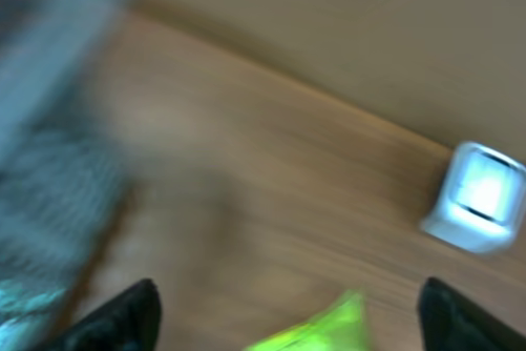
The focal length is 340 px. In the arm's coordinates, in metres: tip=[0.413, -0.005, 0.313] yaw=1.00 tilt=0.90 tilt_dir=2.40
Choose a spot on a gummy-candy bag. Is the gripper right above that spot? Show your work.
Gummy-candy bag: at (324, 342)
Spot straight below the gripper: (229, 321)
Gap right in the image ≈ 0.103 m
Gap up in the image ≈ -0.020 m
Image right, in the arm's axes = (cos(yaw), sin(yaw)) = (cos(1.00), sin(1.00)) = (0.540, 0.841)
Image up, in the arm's axes = (-sin(yaw), cos(yaw)) = (-0.841, 0.540)
Move = gap right × image right + gap up × image up = 0.103 × (0.540, 0.841) + (-0.020) × (-0.841, 0.540) = (0.072, 0.076) m
New position = tip + move = (0.413, -0.005) + (0.072, 0.076) = (0.485, 0.071) m
Length of the move = √(0.072² + 0.076²) = 0.105 m
Lined up (within 0.02 m)? 0.105 ≥ 0.02, so no
